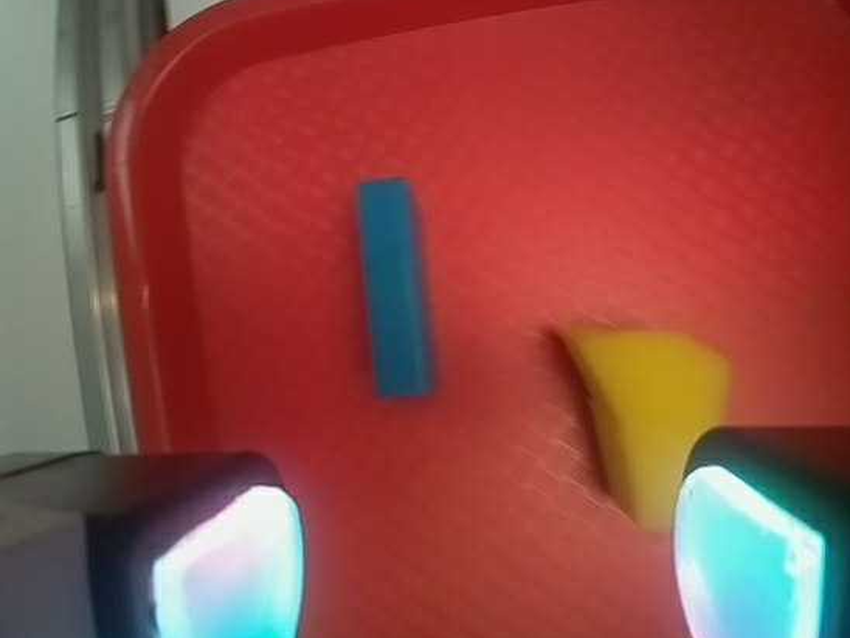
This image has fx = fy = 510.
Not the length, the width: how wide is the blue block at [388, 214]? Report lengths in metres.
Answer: 0.016 metres.
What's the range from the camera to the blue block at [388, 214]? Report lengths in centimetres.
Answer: 14.8 centimetres.
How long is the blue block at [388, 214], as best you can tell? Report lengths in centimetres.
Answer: 6.2 centimetres.
